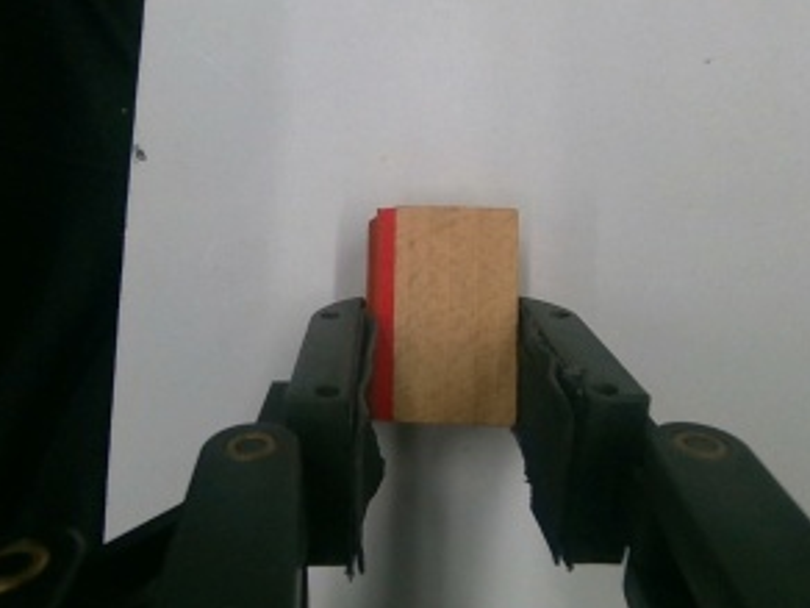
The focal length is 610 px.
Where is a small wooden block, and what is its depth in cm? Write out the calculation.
Pixel: (442, 248)
Opposite edges: (443, 206), (443, 423)
Apparent size = 423 - 206 = 217 px
Real size ≈ 3.0 cm
Depth = focal length × real size / apparent size = 610 × 3.0 / 217 = 8.4 cm
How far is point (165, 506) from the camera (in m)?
0.117
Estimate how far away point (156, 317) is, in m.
0.119
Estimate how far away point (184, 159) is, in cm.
12.0
